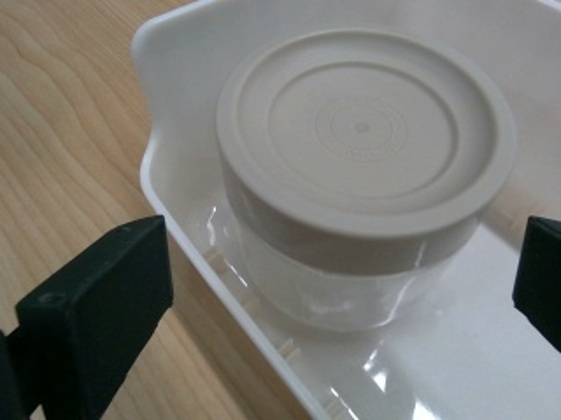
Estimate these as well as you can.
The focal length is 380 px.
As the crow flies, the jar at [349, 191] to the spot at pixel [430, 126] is 0.033 m.
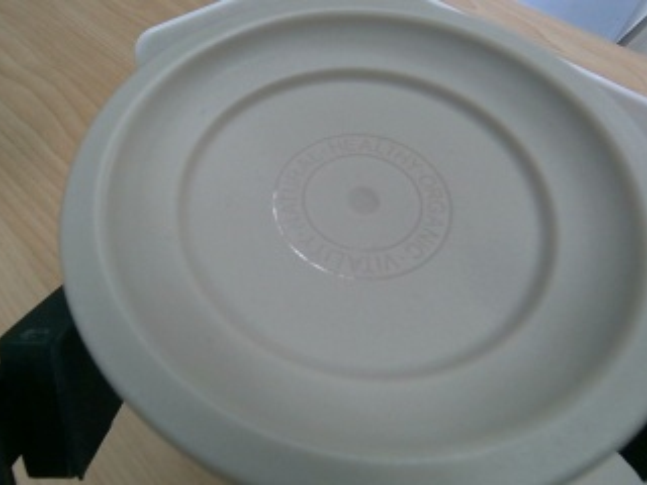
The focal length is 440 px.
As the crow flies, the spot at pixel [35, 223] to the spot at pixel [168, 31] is 0.127 m.
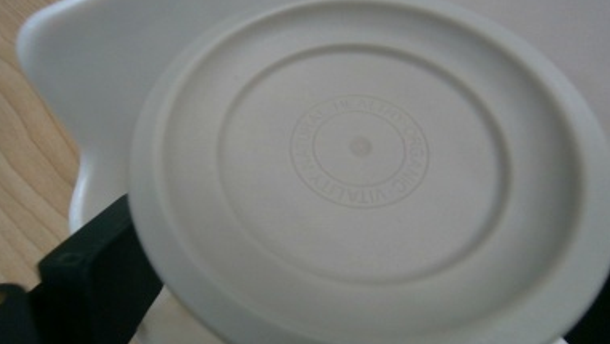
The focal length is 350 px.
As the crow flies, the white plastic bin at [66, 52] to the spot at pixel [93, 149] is 0.028 m.
